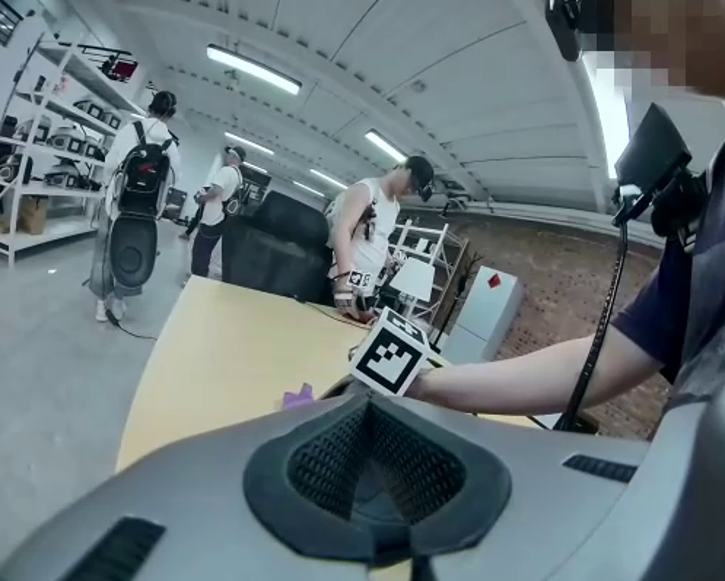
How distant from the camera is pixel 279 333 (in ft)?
1.95

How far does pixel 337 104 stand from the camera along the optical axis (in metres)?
2.61

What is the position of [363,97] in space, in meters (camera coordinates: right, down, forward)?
(0.008, -2.244, 2.071)

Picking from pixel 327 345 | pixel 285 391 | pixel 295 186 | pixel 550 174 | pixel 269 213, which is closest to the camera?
pixel 285 391

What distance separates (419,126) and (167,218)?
6303 millimetres

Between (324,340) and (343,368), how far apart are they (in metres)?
0.15

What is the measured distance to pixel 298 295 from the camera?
1006 millimetres

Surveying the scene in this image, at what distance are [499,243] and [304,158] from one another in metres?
4.97

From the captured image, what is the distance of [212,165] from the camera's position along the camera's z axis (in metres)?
4.68

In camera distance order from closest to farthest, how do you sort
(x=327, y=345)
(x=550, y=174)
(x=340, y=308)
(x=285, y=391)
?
(x=285, y=391)
(x=327, y=345)
(x=340, y=308)
(x=550, y=174)

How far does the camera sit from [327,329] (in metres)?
0.78

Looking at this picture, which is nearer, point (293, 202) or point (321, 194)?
point (293, 202)

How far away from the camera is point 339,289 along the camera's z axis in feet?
3.17

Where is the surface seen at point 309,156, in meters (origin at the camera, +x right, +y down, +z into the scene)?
(-1.339, -3.390, 5.025)

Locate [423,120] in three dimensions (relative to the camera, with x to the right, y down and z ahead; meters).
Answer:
(0.774, -2.178, 2.349)

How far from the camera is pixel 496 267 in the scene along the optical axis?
3.14 meters

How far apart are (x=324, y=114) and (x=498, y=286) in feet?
12.09

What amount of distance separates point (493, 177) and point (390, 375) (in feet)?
12.35

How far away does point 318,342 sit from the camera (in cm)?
64.8

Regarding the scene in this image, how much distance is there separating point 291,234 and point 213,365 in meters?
0.67

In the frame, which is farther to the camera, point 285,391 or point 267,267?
point 267,267

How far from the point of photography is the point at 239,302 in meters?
0.67
